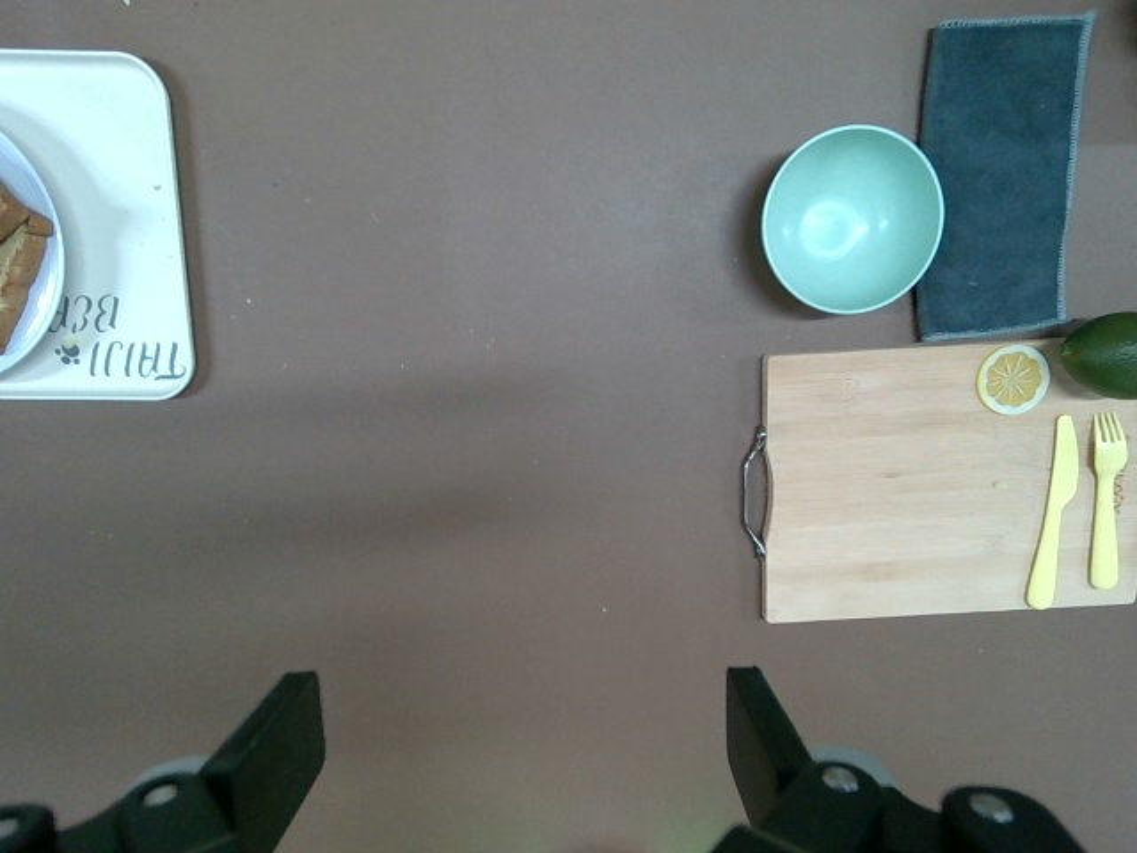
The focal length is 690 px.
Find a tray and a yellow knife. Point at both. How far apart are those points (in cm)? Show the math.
Tray: at (84, 114), depth ≈ 52.9 cm
Yellow knife: at (1063, 471), depth ≈ 57.3 cm
Offset across the image ≈ 84.0 cm
Depth offset = 57.3 - 52.9 = 4.4 cm
Distance = √(offset across the image² + depth offset²) = √(84.0² + 4.4²) = 84.1 cm
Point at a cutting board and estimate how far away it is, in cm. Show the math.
Location: (906, 493)
Opposite edges: (941, 346), (955, 612)
Span in the image = √((955 - 941)² + (612 - 346)²) = 266 px
True span ≈ 23.5 cm
Distance from the camera = focal length · true span / span in the image = 690 · 23.5 / 266 = 61.0 cm
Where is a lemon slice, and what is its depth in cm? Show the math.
Location: (1013, 381)
Opposite edges: (977, 380), (1049, 380)
Span in the image = 1049 - 977 = 72 px
True span ≈ 5.9 cm
Distance from the camera = focal length · true span / span in the image = 690 · 5.9 / 72 = 56.5 cm
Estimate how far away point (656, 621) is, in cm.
61.1
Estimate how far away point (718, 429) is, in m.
0.577
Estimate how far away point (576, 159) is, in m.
0.536
